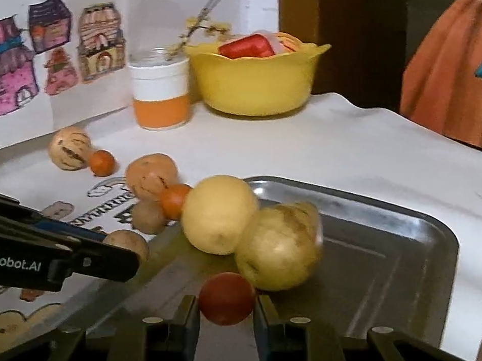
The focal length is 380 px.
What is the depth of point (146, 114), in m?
0.492
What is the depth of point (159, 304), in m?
0.233
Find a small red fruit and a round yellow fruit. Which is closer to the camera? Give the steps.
Small red fruit: pixel (226, 300), depth ≈ 14.1 cm
Round yellow fruit: pixel (217, 211), depth ≈ 24.8 cm
Compare the depths: 14.1 < 24.8
Closer: small red fruit
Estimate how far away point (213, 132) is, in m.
0.489
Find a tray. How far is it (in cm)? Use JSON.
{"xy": [386, 268], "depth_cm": 24.7}
